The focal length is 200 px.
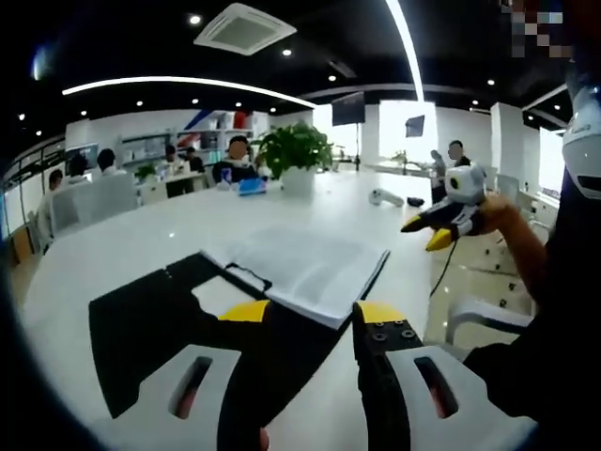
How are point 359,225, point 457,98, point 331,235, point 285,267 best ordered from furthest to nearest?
point 457,98 > point 359,225 > point 331,235 > point 285,267

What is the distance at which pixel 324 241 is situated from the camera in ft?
1.29

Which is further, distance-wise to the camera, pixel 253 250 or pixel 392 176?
pixel 392 176

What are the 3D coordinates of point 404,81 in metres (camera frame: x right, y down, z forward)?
(2.386, -3.501, 3.666)

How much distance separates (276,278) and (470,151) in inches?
227.74

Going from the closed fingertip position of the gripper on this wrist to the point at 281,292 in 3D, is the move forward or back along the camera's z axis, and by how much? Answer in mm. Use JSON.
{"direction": "forward", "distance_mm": 123}

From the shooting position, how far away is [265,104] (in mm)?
5722

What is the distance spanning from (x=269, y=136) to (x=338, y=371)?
2.579 feet

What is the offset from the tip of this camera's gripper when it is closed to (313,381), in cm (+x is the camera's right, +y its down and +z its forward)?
(0.6, 9.4, 1.2)

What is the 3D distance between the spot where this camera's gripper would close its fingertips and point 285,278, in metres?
0.16

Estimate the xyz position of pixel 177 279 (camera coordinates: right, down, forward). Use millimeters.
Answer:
(-222, 99, 270)

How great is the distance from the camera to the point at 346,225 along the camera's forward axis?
1.661 ft

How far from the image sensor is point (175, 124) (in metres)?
3.83

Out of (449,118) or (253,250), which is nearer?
(253,250)

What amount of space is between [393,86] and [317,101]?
243.5 centimetres

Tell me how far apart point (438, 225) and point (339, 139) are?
16.229ft

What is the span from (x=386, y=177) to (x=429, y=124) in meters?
4.21

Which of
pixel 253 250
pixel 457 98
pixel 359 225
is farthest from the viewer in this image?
pixel 457 98

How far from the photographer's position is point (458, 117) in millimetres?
3689

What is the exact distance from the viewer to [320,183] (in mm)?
1184

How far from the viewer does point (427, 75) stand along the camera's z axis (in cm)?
297.2

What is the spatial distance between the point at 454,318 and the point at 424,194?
766mm

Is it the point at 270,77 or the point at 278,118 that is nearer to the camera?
the point at 270,77

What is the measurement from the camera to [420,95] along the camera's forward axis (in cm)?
374.7

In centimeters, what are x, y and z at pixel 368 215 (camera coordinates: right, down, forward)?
(18.1, -1.5, 58.9)

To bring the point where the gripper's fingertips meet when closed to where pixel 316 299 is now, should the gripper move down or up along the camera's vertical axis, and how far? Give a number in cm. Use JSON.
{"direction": "down", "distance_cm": 4.7}

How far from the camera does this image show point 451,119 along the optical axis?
150.47 inches
